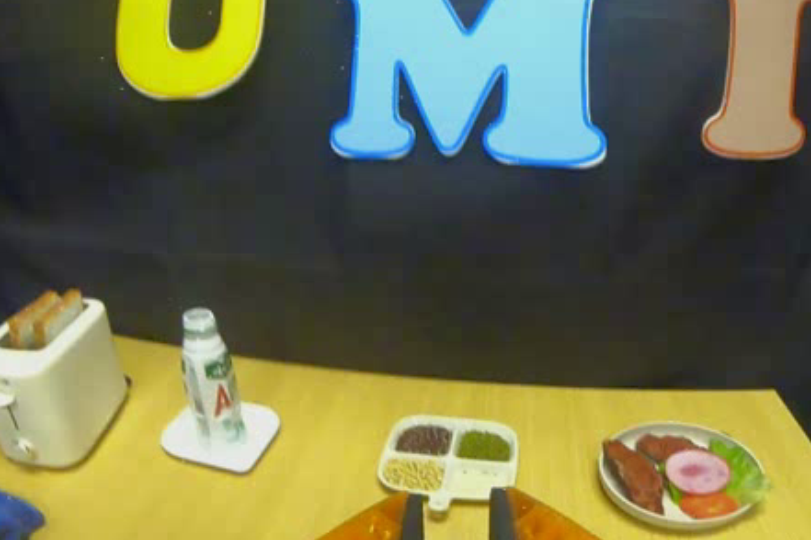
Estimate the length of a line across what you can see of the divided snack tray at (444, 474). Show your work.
Physical size ~ 15.9 cm
Edges: (377, 463), (517, 463)
Size in pixels = 517 - 377 = 140 px
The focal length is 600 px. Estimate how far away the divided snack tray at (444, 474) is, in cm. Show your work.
Depth = focal length * physical size / size in pixels = 600 * 15.9 / 140 = 68.1 cm
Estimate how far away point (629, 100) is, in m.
0.706
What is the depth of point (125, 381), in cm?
80.8
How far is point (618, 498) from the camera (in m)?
0.570
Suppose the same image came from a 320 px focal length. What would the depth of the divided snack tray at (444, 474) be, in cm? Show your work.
Depth = focal length * physical size / size in pixels = 320 * 15.9 / 140 = 36.3 cm
